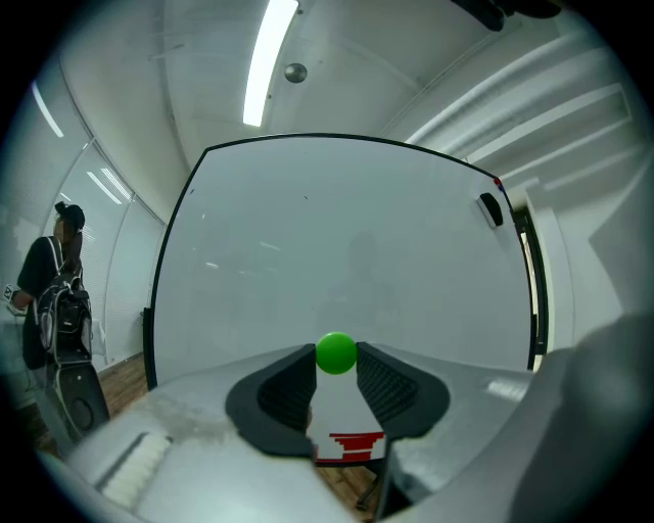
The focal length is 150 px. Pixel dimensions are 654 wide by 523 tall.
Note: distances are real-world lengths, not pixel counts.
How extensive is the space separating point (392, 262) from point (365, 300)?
9.9cm

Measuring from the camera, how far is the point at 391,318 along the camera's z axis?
277mm

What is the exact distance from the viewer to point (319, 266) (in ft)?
0.978

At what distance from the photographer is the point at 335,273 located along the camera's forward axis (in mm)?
296

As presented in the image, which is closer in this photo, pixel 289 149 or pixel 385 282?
pixel 385 282

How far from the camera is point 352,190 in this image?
0.345 m

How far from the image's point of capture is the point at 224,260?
295 millimetres

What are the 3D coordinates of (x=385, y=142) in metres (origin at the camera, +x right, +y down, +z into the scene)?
(0.178, -0.385, 0.400)

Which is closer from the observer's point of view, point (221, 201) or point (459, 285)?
point (459, 285)

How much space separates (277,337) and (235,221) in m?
0.271

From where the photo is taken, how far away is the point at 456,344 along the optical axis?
0.262 m

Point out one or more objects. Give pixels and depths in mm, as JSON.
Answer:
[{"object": "small green ball-shaped magnet", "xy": [334, 351], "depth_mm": 101}]

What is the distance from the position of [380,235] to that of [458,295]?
23.0 cm

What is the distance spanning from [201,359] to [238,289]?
18.1cm

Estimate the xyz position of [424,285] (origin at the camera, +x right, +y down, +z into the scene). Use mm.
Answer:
(200, 46, 293)

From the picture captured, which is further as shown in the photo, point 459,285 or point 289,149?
point 289,149

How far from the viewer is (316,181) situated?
35.0 cm

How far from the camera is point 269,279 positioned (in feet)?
0.947
